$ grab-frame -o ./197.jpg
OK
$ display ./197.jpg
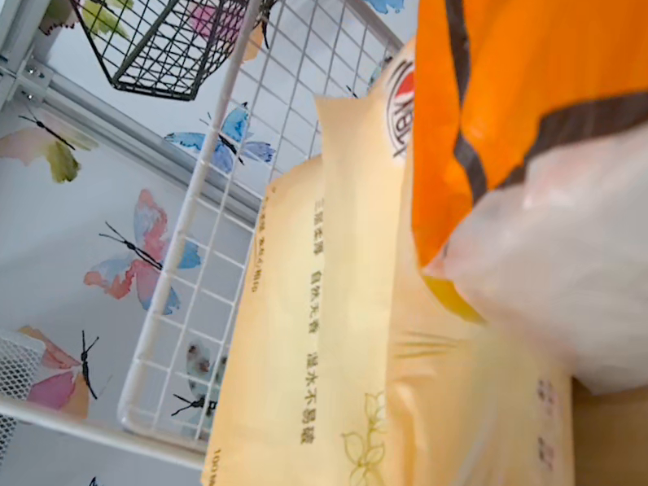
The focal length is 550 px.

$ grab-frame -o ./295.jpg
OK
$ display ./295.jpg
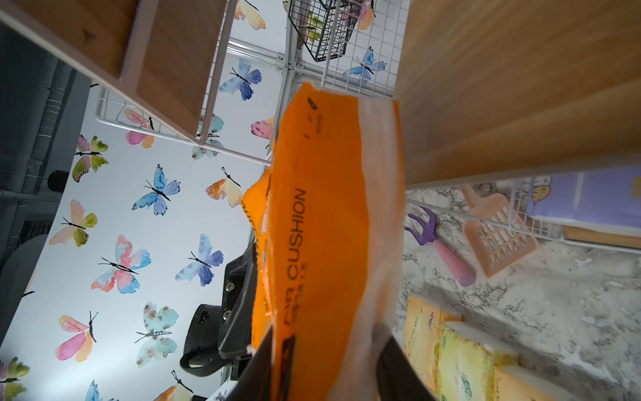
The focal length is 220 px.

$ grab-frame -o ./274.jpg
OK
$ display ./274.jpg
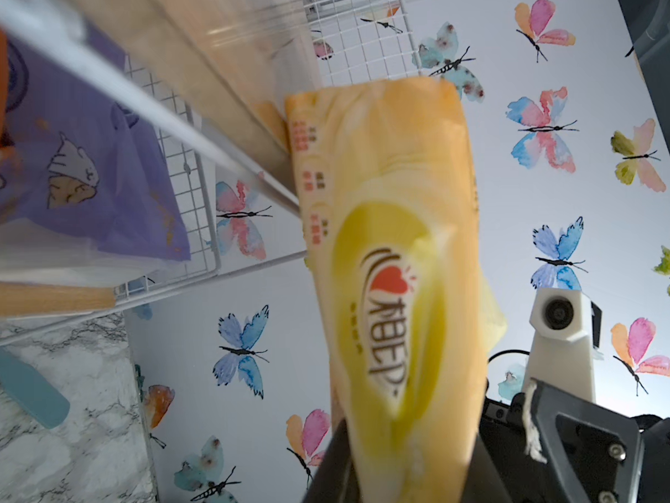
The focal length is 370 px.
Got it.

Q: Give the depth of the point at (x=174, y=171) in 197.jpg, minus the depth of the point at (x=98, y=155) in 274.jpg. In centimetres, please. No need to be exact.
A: 58 cm
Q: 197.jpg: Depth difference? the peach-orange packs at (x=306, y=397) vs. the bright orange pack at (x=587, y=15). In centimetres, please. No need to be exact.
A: Around 6 cm
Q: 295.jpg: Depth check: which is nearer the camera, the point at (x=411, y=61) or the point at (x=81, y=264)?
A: The point at (x=411, y=61)
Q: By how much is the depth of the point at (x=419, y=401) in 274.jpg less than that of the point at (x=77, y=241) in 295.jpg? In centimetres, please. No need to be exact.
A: 54 cm
